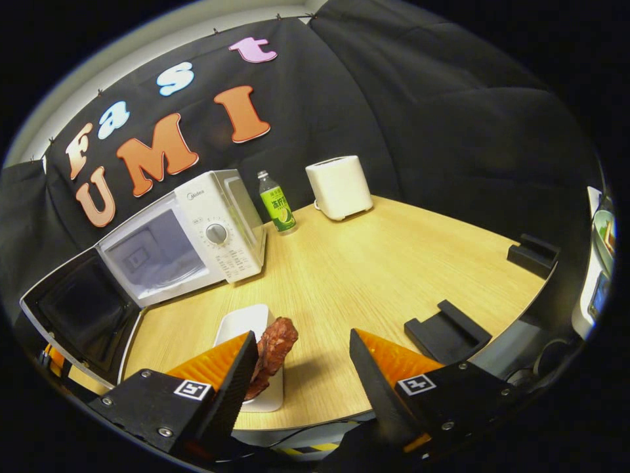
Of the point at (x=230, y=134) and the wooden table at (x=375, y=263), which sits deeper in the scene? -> Of the point at (x=230, y=134) and the wooden table at (x=375, y=263), the more distant from the viewpoint is the point at (x=230, y=134).
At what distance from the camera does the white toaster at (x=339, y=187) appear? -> The depth of the white toaster at (x=339, y=187) is 48.5 cm.
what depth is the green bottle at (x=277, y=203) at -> From where the picture was taken, the green bottle at (x=277, y=203) is about 55.5 cm away.
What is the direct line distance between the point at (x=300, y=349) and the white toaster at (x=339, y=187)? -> A string stretched from the point at (x=300, y=349) to the white toaster at (x=339, y=187) would measure 39.9 cm.
